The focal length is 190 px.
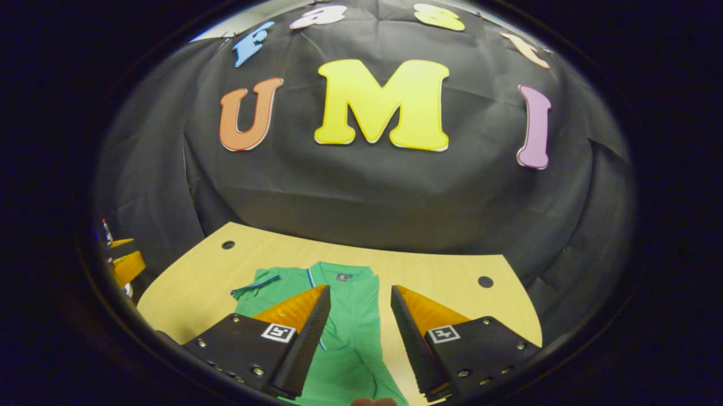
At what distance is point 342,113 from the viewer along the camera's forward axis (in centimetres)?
42.0

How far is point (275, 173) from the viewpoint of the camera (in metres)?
0.516

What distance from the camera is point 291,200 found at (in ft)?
1.788

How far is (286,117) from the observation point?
17.53 inches

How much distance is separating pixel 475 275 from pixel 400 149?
1.519 feet

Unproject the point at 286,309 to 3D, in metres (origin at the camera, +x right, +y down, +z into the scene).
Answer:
(-0.051, 0.077, 0.095)

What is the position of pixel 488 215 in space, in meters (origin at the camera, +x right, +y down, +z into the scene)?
(0.388, 0.026, 0.457)

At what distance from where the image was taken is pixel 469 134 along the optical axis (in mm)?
377

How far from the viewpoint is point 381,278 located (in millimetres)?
442

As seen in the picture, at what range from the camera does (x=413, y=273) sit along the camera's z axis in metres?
0.461

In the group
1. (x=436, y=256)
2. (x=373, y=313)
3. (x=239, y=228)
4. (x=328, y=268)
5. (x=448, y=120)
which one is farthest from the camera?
(x=239, y=228)

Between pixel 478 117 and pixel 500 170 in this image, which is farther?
pixel 500 170

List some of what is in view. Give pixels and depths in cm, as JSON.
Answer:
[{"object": "wooden table", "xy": [452, 282], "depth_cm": 41.2}, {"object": "neck label", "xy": [342, 277], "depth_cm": 44.7}, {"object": "black cloth wall", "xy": [367, 198], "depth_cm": 49.7}]

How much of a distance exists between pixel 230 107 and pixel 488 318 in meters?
0.846

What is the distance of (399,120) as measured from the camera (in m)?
0.403

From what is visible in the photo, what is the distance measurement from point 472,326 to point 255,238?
666mm

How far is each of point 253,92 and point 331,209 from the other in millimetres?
557

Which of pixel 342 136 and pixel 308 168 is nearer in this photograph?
pixel 342 136
